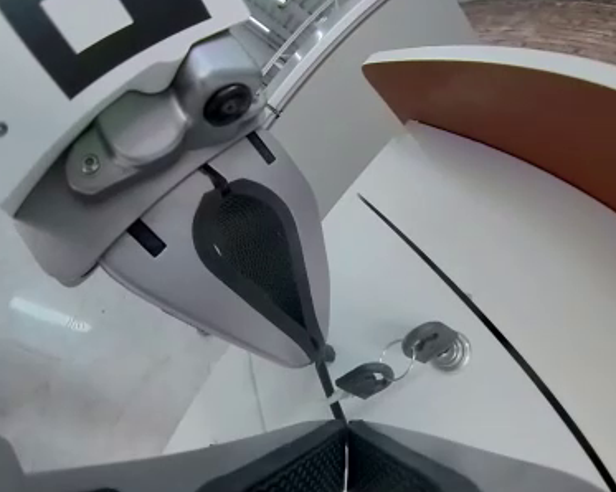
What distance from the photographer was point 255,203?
130 millimetres

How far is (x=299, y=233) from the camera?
13.6cm

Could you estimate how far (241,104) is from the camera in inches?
3.80

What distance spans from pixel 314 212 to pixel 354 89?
0.956m

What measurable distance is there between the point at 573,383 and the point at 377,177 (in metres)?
0.201

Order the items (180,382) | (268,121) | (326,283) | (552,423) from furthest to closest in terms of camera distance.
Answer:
(268,121), (180,382), (326,283), (552,423)

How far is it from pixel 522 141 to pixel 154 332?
90.5 cm

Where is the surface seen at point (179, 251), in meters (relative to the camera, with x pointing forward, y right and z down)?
(0.098, -0.051, 0.001)

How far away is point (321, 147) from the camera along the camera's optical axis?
996 mm

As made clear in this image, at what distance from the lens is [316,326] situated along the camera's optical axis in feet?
0.430

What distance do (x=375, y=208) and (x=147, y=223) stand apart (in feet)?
0.543

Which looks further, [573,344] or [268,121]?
[268,121]

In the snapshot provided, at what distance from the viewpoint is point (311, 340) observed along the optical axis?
128 millimetres

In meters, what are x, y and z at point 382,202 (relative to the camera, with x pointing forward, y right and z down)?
(0.202, 0.060, -0.037)

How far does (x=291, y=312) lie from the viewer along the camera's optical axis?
132 millimetres

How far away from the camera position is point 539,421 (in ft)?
0.209

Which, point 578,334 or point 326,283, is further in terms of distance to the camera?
point 326,283

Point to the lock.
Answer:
[436,349]
